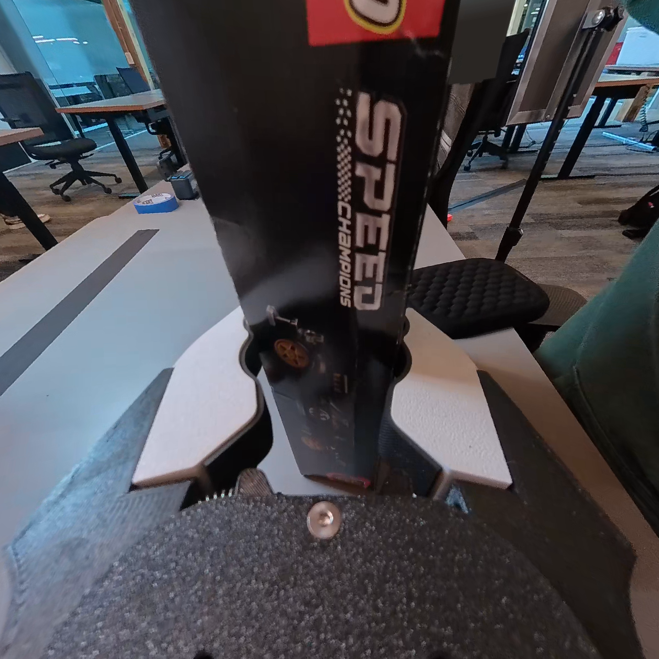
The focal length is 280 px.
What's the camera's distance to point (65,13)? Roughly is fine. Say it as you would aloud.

One hundred sixty-two inches

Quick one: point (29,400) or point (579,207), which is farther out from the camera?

Point (579,207)

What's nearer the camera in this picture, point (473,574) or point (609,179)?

Point (473,574)

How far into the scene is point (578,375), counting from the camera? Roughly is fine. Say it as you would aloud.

Ten inches

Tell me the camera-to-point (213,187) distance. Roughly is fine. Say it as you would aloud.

Three inches

